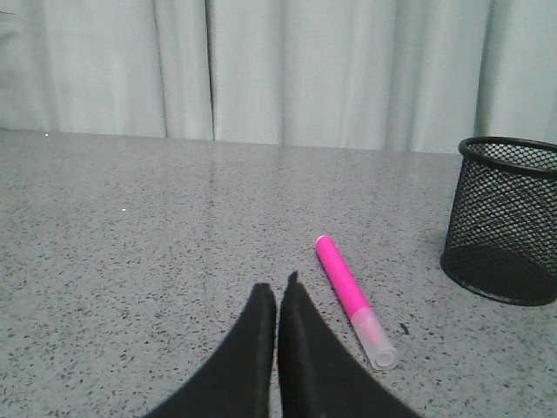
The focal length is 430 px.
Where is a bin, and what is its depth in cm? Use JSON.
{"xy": [508, 219], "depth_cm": 28.3}
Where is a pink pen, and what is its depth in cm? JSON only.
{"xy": [352, 299], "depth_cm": 26.8}
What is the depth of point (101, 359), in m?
0.23
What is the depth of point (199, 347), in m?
0.24
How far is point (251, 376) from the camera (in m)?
0.07
